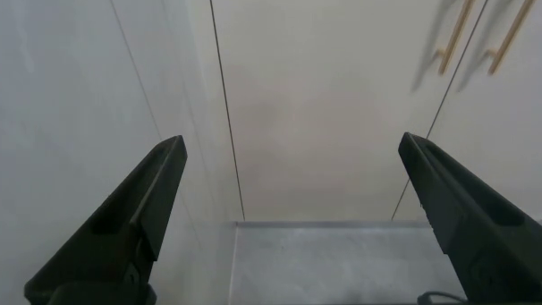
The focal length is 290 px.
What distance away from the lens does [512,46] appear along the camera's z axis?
41.9 centimetres

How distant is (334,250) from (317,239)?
58 mm

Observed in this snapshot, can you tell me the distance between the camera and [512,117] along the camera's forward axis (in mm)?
497

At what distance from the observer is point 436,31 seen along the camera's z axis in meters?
0.403

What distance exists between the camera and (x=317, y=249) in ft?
2.663

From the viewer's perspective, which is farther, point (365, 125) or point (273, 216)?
point (273, 216)

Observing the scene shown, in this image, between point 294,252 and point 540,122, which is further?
point 294,252

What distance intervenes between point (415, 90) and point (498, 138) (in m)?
0.208

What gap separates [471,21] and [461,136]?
0.700 ft

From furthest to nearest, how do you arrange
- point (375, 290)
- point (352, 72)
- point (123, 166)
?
1. point (375, 290)
2. point (352, 72)
3. point (123, 166)

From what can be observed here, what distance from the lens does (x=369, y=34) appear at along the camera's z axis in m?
0.411

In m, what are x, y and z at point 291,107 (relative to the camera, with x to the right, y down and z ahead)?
(0.036, -0.079, 0.516)

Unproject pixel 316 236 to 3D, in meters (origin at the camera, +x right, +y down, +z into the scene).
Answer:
(0.130, 0.242, 0.837)

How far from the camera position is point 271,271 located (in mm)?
766

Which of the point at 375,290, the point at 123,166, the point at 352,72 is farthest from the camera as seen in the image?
the point at 375,290

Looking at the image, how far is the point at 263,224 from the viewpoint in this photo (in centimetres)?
83.8

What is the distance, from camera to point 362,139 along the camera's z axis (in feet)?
1.828

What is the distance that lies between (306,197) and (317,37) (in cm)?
39.5

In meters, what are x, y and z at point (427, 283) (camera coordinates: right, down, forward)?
(0.414, 0.347, 0.755)

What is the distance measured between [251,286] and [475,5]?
0.719 m

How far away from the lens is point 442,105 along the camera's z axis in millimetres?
484

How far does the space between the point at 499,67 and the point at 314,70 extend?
0.278 metres

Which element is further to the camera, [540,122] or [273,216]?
[273,216]
